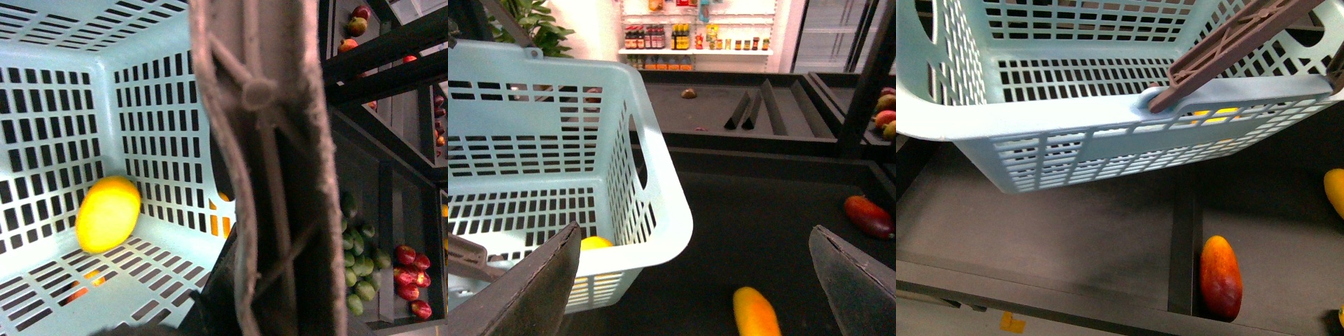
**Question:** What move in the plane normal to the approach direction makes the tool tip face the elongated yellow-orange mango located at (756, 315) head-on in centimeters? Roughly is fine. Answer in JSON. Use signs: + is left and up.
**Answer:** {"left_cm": -11, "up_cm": -30}

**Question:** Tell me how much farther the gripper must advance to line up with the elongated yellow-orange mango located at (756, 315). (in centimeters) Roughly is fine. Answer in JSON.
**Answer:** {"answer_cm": 16}

